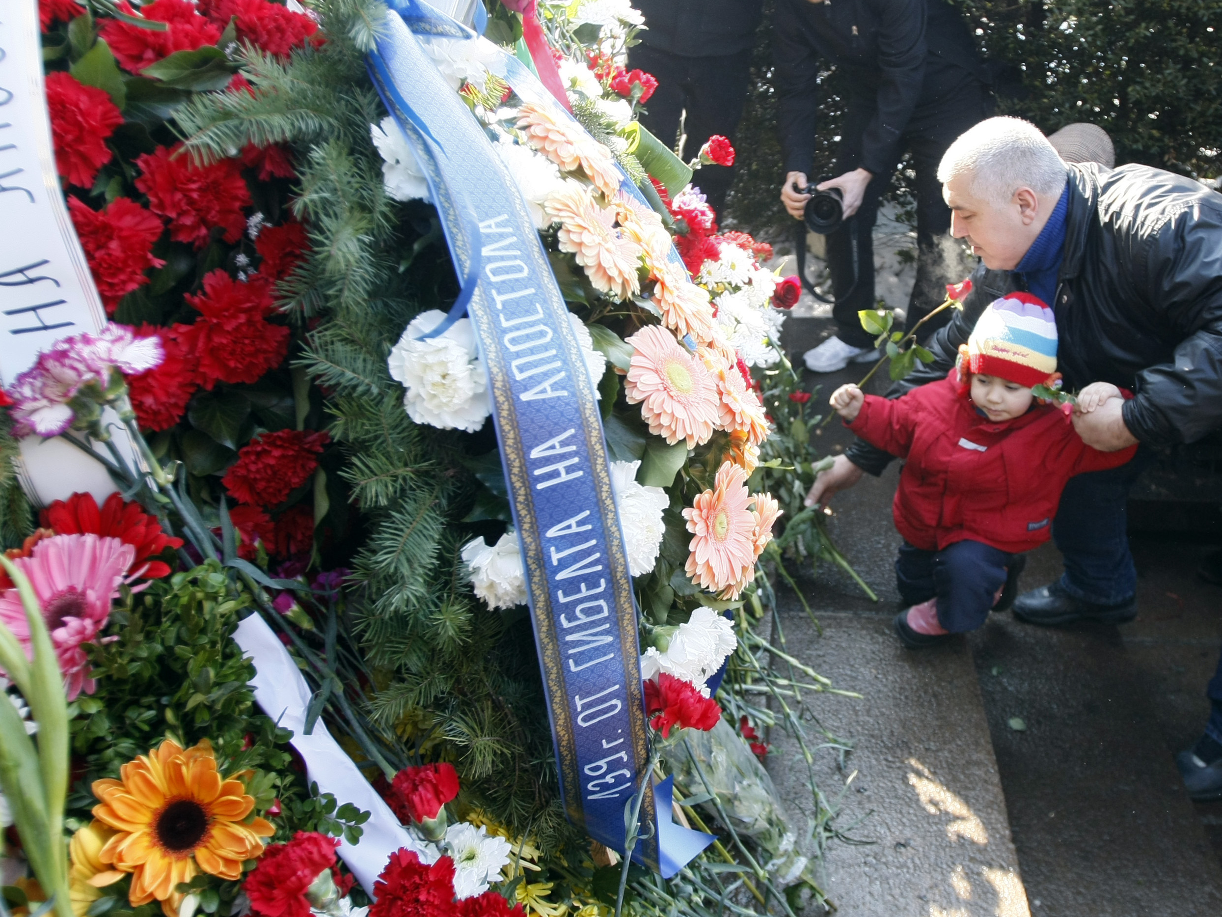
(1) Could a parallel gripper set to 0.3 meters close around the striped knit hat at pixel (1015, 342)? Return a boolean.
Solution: True
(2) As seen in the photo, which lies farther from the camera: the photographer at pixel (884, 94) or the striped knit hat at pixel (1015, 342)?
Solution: Checking the photographer at pixel (884, 94) against the striped knit hat at pixel (1015, 342), the farther from the camera turns out to be the photographer.
